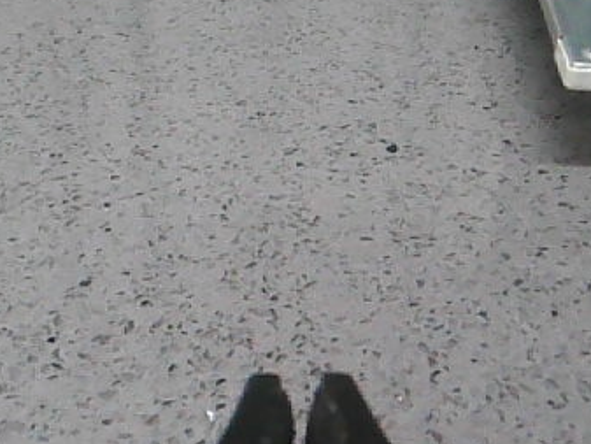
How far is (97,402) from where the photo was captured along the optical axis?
0.595 ft

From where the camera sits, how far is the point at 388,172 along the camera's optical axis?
0.252 metres

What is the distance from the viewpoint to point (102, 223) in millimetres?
231

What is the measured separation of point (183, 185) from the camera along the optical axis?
0.810 feet

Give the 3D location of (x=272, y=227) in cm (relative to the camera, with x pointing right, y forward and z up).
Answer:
(-0.6, 23.0, -0.1)

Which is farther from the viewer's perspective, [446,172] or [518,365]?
[446,172]

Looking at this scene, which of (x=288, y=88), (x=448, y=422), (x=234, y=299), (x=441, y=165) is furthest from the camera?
(x=288, y=88)

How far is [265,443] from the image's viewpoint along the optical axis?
93 mm

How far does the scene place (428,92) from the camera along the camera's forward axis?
293 mm

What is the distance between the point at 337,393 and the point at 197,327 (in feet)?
0.322

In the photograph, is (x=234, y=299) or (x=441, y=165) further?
(x=441, y=165)

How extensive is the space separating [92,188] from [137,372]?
75 mm

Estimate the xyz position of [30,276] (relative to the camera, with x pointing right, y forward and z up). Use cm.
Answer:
(-6.5, 21.4, -1.3)

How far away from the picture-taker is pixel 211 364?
190 millimetres

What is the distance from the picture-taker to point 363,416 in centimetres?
9.9

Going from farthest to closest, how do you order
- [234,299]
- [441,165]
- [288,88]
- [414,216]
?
[288,88], [441,165], [414,216], [234,299]

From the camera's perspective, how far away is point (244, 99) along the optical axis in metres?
0.289

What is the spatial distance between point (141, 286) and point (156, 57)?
0.424ft

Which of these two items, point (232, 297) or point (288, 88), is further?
point (288, 88)

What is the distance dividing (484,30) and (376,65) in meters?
0.054

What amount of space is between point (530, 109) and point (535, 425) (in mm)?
136

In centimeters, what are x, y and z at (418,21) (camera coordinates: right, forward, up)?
(4.9, 34.3, 8.0)

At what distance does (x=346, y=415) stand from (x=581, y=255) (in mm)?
140
